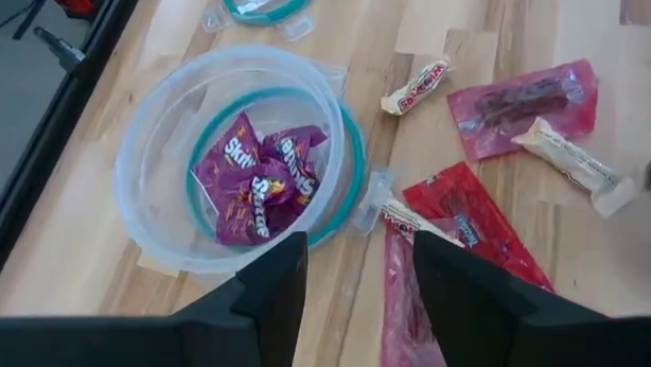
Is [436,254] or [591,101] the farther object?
[591,101]

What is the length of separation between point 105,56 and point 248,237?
0.302m

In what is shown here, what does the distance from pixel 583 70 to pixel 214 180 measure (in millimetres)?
312

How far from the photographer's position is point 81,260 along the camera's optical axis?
1.082ft

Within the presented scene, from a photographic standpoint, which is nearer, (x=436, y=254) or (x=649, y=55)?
(x=436, y=254)

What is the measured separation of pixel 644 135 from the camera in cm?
25.3

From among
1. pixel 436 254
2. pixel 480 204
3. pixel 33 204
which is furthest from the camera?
pixel 33 204

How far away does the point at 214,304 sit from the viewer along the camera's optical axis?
0.061m

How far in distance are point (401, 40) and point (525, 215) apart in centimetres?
19.3

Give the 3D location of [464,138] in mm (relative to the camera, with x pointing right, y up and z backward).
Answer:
(116, 37, -283)

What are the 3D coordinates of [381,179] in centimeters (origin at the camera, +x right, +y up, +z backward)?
(4.5, 0.3, -27.8)

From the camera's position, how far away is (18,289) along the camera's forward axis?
330 millimetres

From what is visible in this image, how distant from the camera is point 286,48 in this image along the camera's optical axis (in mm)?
353

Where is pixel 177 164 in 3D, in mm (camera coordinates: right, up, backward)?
(-144, 18, -338)

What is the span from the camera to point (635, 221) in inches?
9.45

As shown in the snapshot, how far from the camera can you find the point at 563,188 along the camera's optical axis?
0.259 m

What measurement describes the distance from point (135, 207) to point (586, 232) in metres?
0.337

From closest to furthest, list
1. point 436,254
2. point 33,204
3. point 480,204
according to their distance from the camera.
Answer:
1. point 436,254
2. point 480,204
3. point 33,204

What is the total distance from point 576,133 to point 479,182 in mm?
84

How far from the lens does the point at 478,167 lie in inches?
10.87

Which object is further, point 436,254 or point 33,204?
point 33,204

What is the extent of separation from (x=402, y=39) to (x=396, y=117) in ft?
0.274

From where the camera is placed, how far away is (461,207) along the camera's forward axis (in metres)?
0.264
